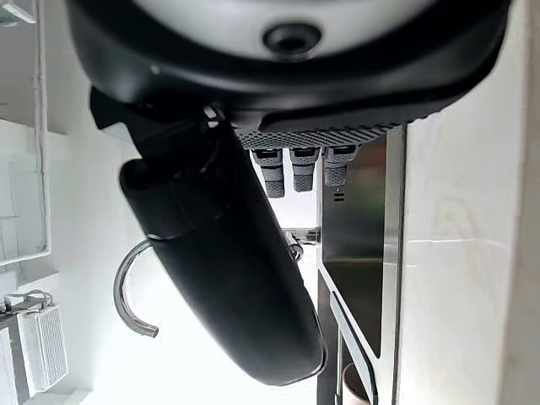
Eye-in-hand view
Depth of the spot at [257, 353] from the viewer? (Unit: centimetres)
I'd estimate 8.6 centimetres.
Depth of the spot at [104, 90] from the viewer? (Unit: centimetres)
I'd estimate 5.4 centimetres.
Depth of the spot at [237, 238] from the viewer? (Unit: centimetres)
I'd estimate 6.7 centimetres.
